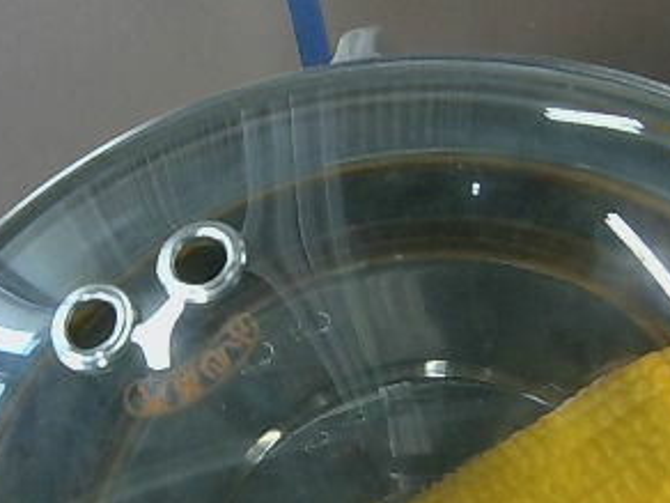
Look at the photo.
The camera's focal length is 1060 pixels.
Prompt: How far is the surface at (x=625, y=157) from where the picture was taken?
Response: 208 mm

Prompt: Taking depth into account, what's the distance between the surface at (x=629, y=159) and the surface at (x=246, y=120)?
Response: 76 mm

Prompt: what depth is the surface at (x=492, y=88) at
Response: 207 mm

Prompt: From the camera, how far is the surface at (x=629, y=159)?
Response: 208 mm

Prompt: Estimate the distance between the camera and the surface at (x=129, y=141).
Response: 207 mm

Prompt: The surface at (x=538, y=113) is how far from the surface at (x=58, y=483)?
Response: 130 mm

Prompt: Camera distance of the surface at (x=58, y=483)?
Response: 233 mm

